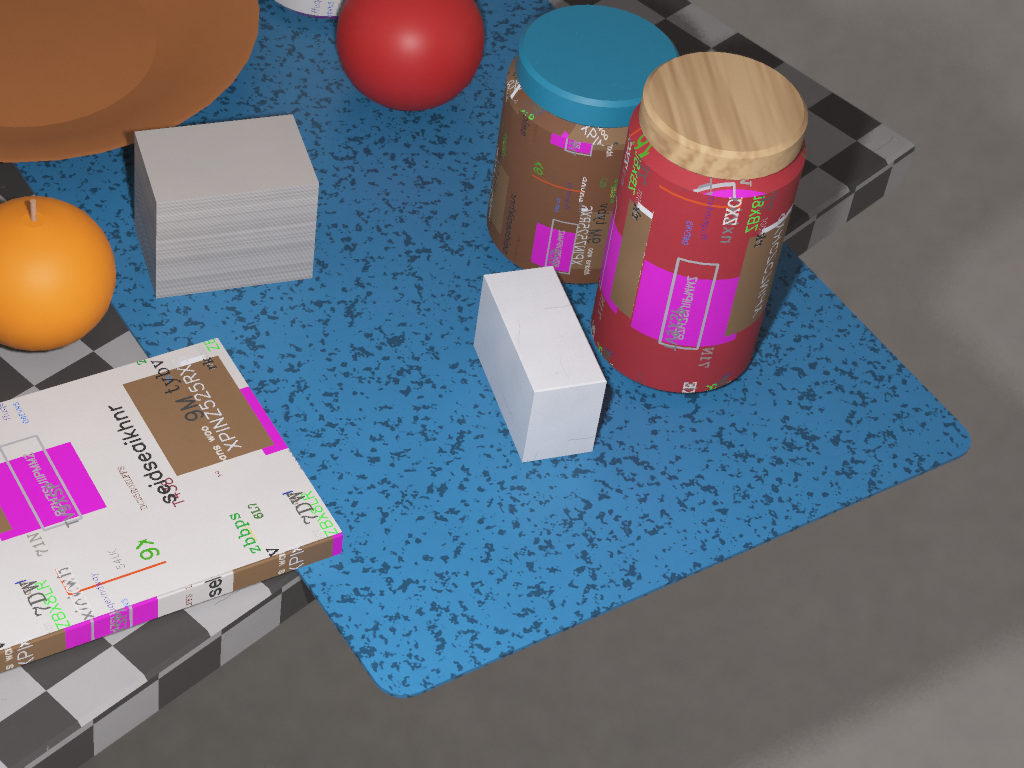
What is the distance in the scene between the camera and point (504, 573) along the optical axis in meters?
0.92

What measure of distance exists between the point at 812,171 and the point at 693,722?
809 mm

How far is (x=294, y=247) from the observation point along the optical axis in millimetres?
1014

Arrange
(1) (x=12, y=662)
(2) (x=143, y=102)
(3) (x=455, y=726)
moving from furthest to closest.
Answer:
1. (3) (x=455, y=726)
2. (2) (x=143, y=102)
3. (1) (x=12, y=662)

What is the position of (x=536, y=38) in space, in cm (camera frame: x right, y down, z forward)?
(1.1, -15.1, 99.6)

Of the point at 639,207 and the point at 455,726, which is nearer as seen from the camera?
the point at 639,207

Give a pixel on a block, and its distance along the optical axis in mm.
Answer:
[539,363], 947 mm

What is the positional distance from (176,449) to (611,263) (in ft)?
0.66

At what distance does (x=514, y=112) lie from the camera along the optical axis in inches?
39.25

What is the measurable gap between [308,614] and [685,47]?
32.26 inches

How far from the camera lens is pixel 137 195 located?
1019 mm

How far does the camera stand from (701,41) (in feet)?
3.92

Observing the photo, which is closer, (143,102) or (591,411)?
(591,411)

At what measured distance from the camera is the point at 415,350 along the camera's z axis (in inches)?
39.64

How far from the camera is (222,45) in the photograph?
111.2 cm

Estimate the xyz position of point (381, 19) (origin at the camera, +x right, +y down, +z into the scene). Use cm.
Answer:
(-6.1, -17.2, 107.6)

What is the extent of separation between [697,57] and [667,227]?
2.89 inches

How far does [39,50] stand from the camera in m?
1.12
